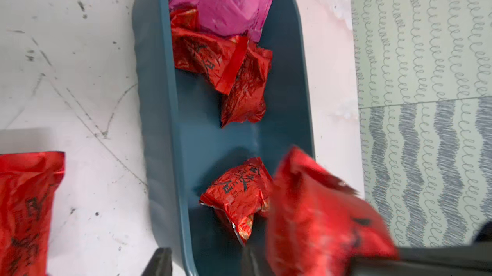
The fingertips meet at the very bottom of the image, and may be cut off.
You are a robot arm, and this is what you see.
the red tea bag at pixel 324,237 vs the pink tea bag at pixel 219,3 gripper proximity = red tea bag
